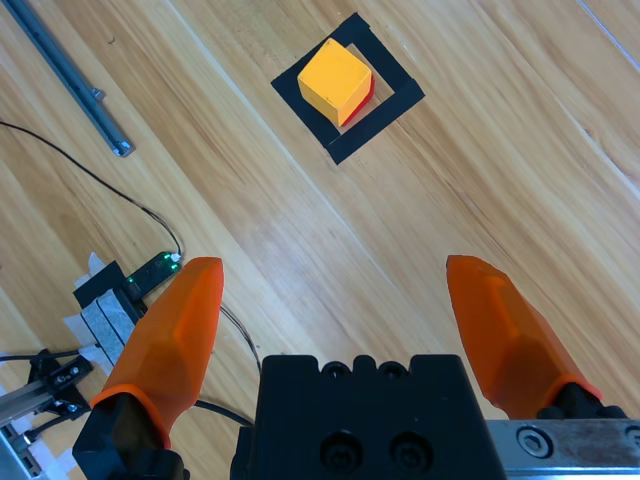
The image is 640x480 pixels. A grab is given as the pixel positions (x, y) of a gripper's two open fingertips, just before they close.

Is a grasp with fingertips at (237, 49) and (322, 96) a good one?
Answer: No

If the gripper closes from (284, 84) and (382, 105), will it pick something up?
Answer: Yes

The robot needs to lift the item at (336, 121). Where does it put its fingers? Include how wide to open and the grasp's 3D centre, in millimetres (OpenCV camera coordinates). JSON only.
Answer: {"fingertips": [[308, 121], [366, 55]], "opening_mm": 72, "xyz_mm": [15, -134, 329]}

